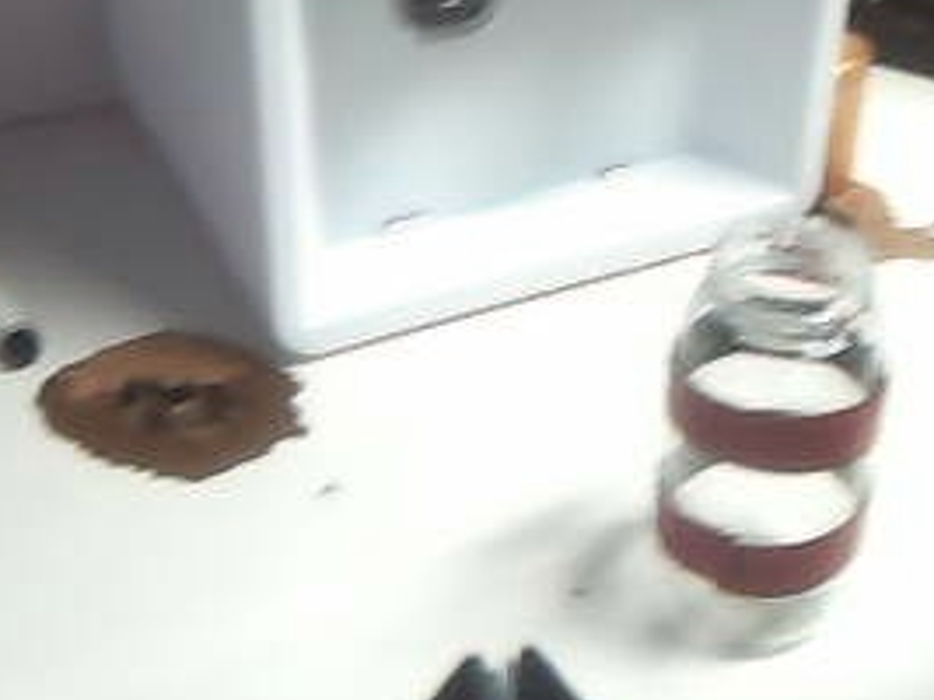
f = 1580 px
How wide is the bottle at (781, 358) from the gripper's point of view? Roughly 5.9 cm
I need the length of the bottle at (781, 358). Roughly 14.1 cm
